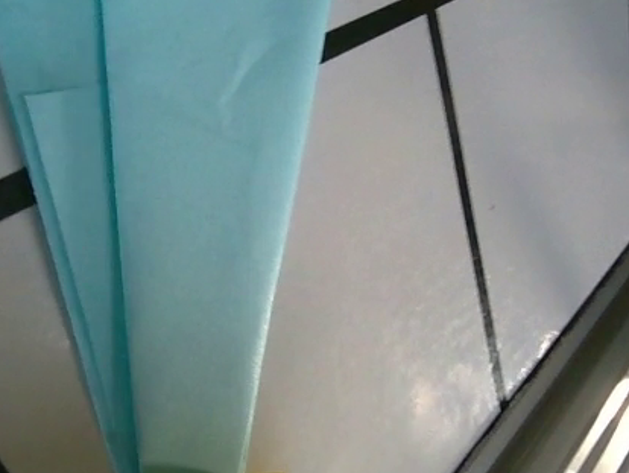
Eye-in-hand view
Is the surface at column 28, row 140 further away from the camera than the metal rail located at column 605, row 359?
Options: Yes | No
No
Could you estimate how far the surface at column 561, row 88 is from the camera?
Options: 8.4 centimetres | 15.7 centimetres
15.7 centimetres
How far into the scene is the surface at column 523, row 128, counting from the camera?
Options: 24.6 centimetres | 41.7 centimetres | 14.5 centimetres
14.5 centimetres
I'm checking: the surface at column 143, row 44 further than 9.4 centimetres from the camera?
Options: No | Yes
No
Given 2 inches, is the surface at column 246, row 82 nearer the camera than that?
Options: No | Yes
No
